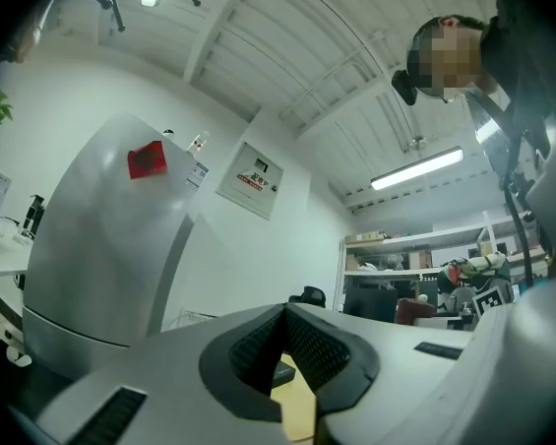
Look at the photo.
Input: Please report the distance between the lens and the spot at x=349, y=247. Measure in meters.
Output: 2.099
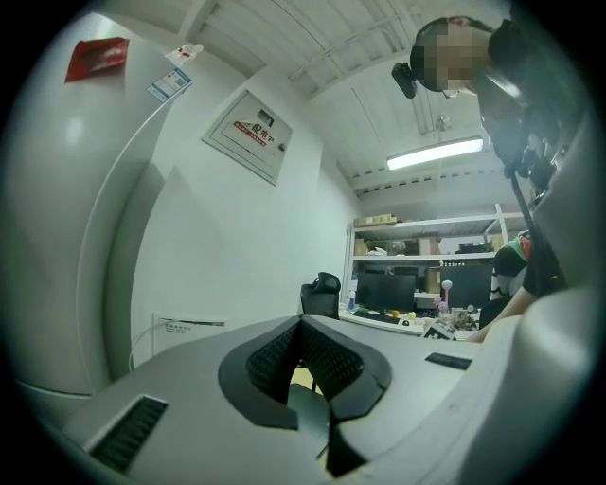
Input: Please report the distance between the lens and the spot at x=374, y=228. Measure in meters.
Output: 1.819
